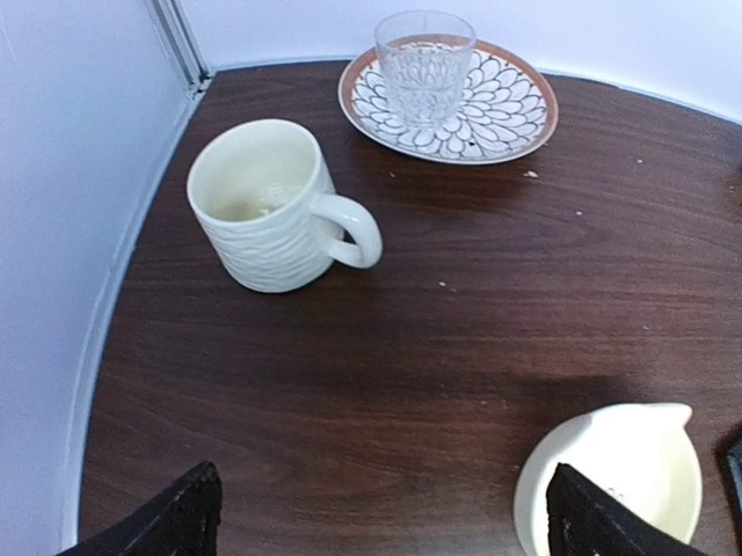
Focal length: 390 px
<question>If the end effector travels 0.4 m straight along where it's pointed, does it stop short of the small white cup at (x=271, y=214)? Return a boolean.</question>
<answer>False</answer>
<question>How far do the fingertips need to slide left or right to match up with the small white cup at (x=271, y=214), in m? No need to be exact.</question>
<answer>It comes to 0.07 m left.</answer>
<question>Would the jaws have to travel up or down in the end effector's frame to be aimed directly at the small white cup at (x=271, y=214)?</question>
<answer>Move up.</answer>
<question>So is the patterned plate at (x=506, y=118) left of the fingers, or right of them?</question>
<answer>My answer: right.</answer>
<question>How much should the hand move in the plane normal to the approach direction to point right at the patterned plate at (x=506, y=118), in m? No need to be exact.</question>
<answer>It's 0.12 m right and 0.10 m up.</answer>
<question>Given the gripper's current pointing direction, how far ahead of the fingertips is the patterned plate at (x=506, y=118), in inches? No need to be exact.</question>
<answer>About 13 in along the axis.</answer>
